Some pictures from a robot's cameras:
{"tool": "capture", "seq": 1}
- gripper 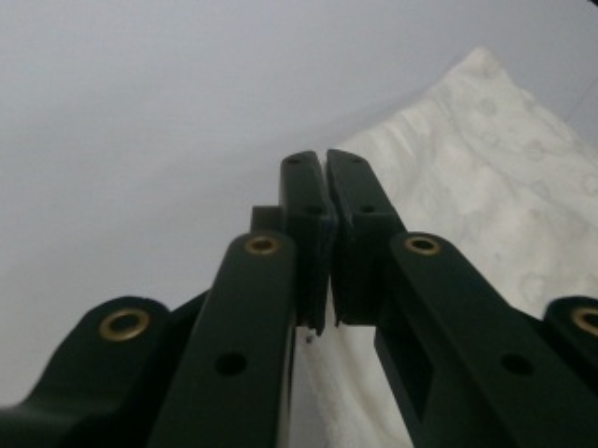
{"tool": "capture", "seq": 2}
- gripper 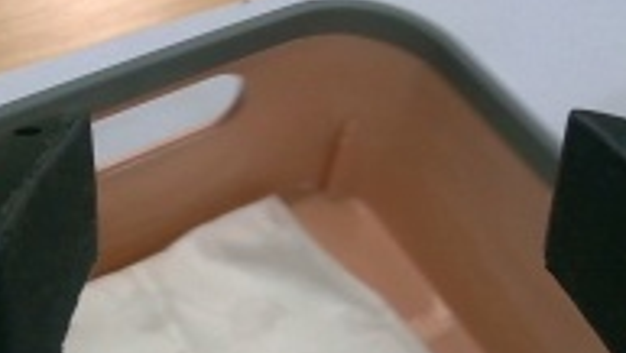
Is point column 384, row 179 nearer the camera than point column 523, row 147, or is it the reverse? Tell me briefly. Point column 523, row 147 is the nearer one.
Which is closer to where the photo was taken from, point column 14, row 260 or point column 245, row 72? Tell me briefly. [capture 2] Point column 14, row 260, it seems.
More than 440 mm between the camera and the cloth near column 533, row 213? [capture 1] No
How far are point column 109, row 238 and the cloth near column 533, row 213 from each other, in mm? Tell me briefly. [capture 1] That's roughly 225 mm.
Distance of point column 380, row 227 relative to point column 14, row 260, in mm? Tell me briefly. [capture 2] The distance is about 203 mm.
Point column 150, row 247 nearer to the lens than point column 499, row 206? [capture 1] Yes
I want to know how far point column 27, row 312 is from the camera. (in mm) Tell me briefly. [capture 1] That's 146 mm.
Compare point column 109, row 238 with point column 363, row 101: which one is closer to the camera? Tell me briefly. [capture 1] Point column 109, row 238, I think.
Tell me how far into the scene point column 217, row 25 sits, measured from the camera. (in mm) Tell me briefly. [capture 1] It's 239 mm away.
